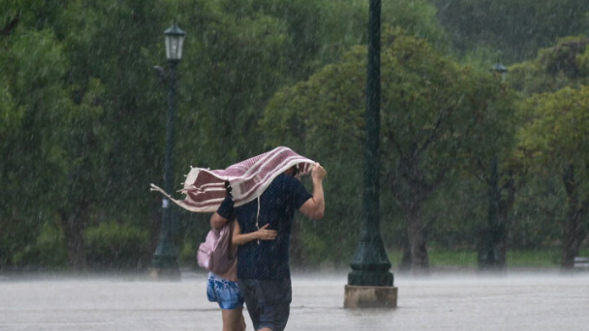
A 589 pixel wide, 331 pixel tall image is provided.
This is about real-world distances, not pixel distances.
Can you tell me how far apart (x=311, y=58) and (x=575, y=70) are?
15612 mm

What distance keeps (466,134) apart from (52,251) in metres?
13.4

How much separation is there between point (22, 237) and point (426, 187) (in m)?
12.0

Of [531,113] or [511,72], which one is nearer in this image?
[531,113]

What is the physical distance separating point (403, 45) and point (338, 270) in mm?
9038

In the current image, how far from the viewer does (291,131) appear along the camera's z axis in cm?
4522

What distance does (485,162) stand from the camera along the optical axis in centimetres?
4596

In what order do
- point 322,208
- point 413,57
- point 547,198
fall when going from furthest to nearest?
point 547,198
point 413,57
point 322,208

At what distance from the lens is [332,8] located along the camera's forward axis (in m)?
52.1

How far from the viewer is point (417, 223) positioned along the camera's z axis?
46454 mm

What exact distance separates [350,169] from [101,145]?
7568 millimetres

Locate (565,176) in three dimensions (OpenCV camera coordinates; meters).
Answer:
(8.42, 0.34, 47.88)

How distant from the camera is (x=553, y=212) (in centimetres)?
5614

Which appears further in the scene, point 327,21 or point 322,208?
point 327,21

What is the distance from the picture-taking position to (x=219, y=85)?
153 ft

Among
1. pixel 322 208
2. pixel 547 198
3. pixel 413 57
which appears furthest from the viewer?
pixel 547 198

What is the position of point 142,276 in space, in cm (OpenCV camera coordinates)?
(-397, 290, 4065)

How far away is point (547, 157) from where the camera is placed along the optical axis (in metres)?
47.2

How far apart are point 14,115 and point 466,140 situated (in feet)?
42.2

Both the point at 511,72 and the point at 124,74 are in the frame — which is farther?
the point at 511,72

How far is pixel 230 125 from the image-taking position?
1854 inches

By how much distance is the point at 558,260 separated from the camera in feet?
203

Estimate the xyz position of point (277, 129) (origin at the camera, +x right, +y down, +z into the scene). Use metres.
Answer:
(-0.48, -1.03, 44.92)
